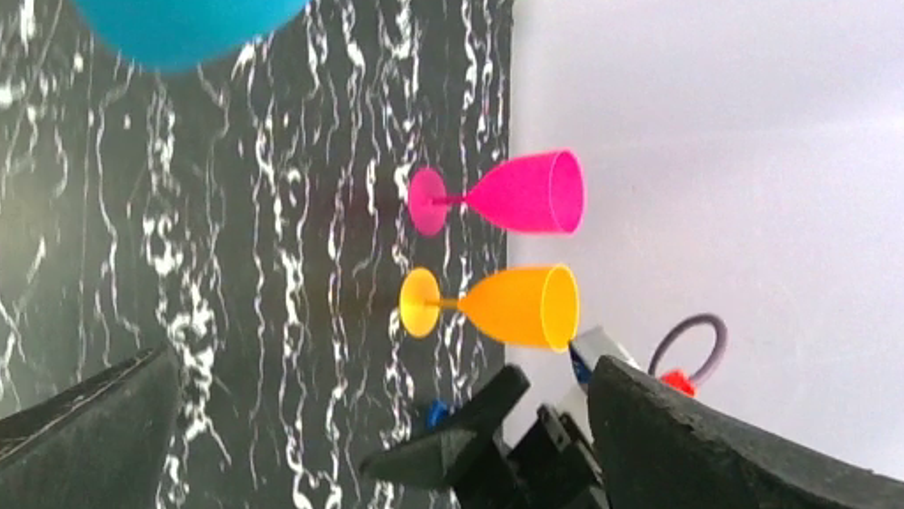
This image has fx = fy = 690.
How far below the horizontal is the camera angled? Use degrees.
about 32°
